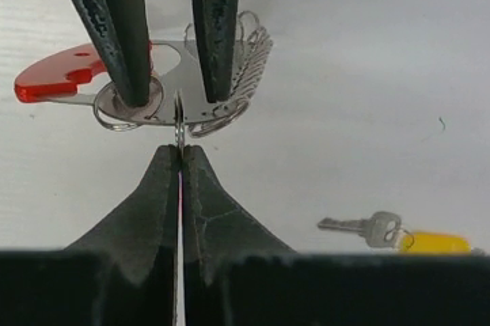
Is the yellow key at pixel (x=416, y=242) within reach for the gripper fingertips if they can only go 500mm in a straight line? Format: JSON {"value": true}
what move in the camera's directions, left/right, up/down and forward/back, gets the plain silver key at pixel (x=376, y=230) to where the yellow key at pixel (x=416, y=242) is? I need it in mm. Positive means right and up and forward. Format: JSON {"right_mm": 26, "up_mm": -9, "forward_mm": 3}
